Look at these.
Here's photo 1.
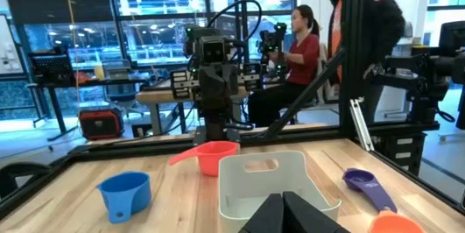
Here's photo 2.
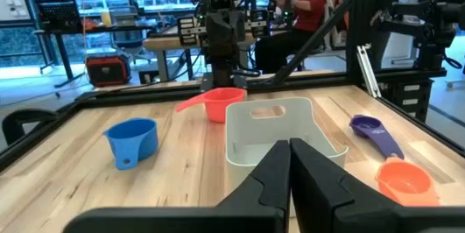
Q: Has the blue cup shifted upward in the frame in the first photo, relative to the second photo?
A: No
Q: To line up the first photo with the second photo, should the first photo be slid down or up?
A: Up
